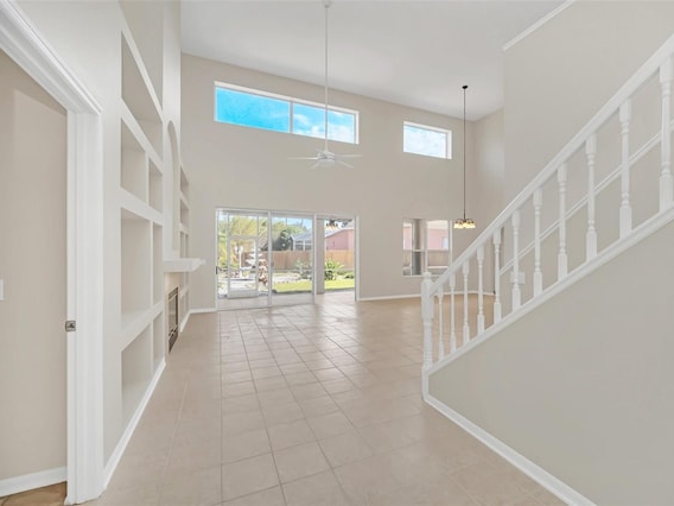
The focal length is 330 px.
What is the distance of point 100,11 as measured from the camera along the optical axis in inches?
77.9

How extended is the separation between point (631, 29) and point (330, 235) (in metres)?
9.77

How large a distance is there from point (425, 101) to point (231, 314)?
24.6 feet

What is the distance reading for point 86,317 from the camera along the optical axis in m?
1.82

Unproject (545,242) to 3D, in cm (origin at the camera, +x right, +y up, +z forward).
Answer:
(219, 11, 335)

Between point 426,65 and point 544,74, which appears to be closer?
point 544,74

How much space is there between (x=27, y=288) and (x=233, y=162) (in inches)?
241

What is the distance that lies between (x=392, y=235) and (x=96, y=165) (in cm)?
789

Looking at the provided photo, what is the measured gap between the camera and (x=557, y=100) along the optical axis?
3478 millimetres

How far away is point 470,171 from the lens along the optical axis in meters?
10.4

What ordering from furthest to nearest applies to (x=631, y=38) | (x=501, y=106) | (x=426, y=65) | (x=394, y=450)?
(x=501, y=106) > (x=426, y=65) > (x=631, y=38) > (x=394, y=450)

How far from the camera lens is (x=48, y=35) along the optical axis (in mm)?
1456

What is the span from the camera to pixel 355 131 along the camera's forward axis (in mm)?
8851

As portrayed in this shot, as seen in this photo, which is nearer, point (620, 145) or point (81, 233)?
point (81, 233)

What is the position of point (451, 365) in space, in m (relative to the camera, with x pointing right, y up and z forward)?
(0.91, -0.88, 2.57)

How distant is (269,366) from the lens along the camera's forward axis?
3851mm

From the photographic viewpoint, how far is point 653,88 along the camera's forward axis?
2656 mm

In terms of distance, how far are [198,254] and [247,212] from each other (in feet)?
4.72

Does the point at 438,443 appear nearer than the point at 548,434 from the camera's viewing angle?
No

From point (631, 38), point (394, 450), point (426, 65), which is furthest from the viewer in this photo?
point (426, 65)

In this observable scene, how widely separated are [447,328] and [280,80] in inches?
263

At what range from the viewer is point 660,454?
1.36 m

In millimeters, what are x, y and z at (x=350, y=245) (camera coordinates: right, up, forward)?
(501, 272, 11482)
